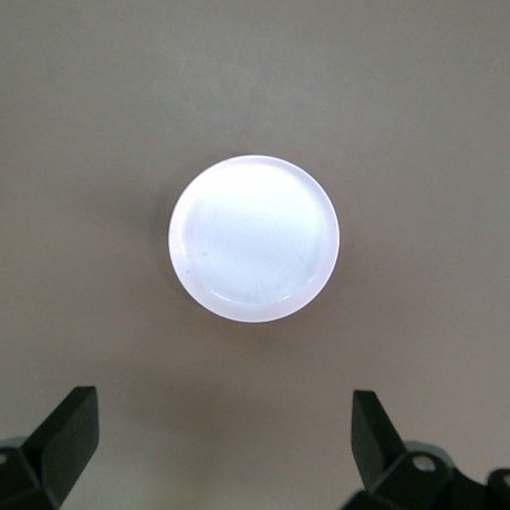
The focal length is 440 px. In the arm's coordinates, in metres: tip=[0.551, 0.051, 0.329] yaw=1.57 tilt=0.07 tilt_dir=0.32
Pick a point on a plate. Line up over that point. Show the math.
Plate: at (252, 240)
Spot straight below the gripper: (237, 243)
Error right in the image ≈ 0.017 m
Error up in the image ≈ 0.003 m
Image right, in the arm's axes = (cos(yaw), sin(yaw)) = (cos(1.57), sin(1.57)) = (0.001, 1.000)
Image up, in the arm's axes = (-sin(yaw), cos(yaw)) = (-1.000, 0.001)
Move = error right · image right + error up · image up = 0.017 · (0.001, 1.000) + 0.003 · (-1.000, 0.001) = (-0.003, 0.017) m
Goal = tip + move = (0.551, 0.051) + (-0.003, 0.017) = (0.548, 0.068) m
Distance to move = √((-0.003)² + 0.017²) = 0.017 m
Already lined up (within 0.02 m)? 0.017 < 0.02, so yes
